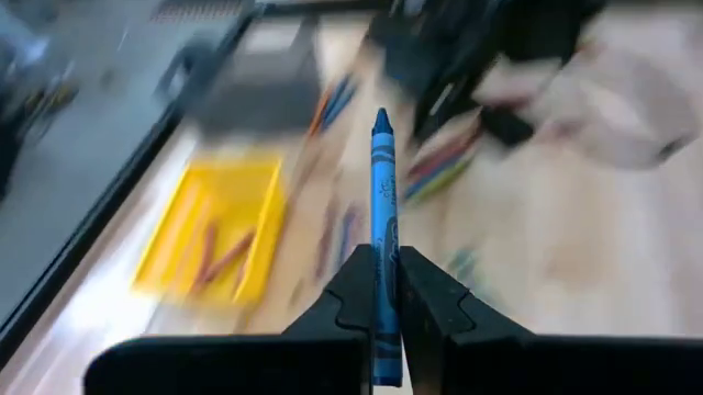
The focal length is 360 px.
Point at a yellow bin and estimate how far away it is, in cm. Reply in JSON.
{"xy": [227, 196], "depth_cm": 41.4}
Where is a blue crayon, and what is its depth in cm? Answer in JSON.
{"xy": [385, 212], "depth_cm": 10.4}
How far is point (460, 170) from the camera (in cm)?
38.7
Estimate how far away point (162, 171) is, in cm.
47.7
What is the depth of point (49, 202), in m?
1.780
